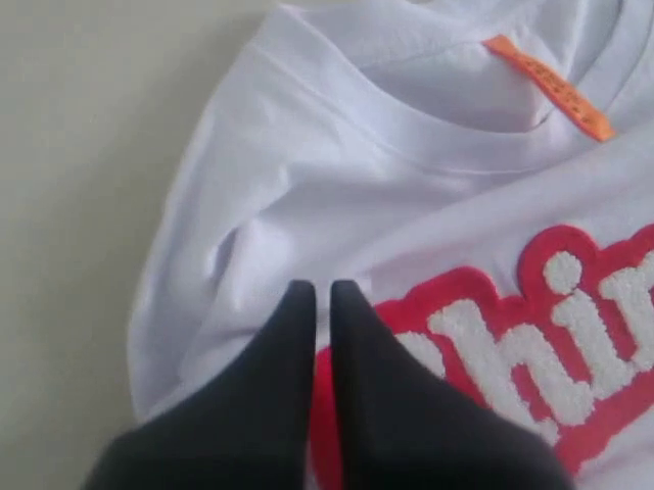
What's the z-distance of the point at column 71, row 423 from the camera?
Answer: Approximately 0.173 m.
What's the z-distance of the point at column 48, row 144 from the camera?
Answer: Approximately 0.172 m.
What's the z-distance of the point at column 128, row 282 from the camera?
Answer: Approximately 0.178 m.
